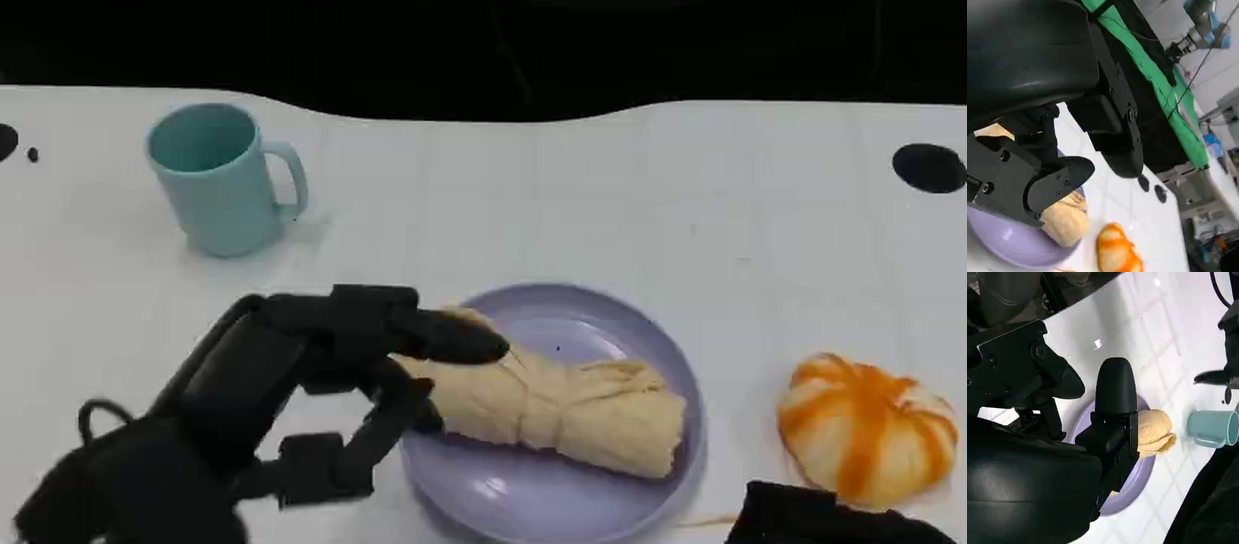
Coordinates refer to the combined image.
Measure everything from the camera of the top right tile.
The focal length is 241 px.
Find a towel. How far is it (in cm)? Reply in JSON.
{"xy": [1065, 220], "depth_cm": 30.3}
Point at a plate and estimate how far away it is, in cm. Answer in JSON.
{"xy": [1017, 247], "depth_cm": 28.7}
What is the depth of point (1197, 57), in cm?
175.5
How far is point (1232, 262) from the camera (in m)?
1.992
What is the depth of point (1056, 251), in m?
0.315
